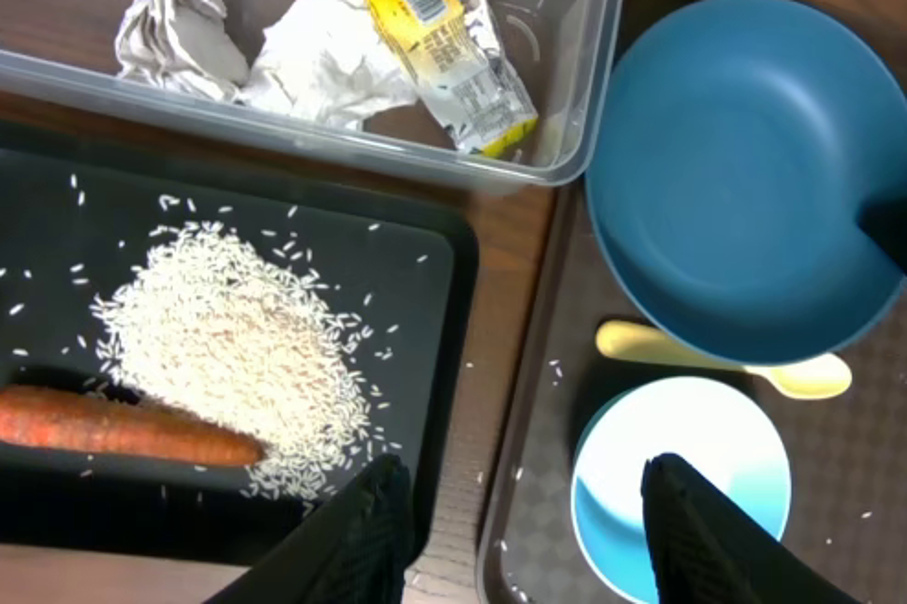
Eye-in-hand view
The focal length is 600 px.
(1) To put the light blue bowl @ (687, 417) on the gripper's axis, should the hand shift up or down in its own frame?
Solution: To aim directly at the light blue bowl @ (687, 417), the end effector must shift, in its own frame, down.
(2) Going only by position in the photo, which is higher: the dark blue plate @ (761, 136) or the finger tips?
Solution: The dark blue plate @ (761, 136) is higher in the photo.
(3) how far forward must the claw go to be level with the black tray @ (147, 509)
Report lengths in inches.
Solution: 5.9in or so.
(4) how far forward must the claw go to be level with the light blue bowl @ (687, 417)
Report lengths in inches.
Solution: 7.8in or so.
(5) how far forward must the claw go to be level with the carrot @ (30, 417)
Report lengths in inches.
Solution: 5.9in or so.
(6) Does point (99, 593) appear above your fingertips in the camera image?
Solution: No.
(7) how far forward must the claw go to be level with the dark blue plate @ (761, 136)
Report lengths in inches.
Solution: 11.9in or so.
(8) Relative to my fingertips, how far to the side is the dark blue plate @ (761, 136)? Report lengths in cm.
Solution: For the dark blue plate @ (761, 136): 14.9cm to the right.
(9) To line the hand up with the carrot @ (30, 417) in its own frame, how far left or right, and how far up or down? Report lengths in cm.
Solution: The alignment correction needed for the carrot @ (30, 417) in the gripper frame is 23.4cm to the left and 11.3cm down.
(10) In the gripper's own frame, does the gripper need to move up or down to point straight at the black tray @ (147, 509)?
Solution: To aim directly at the black tray @ (147, 509), the end effector must shift, in its own frame, down.
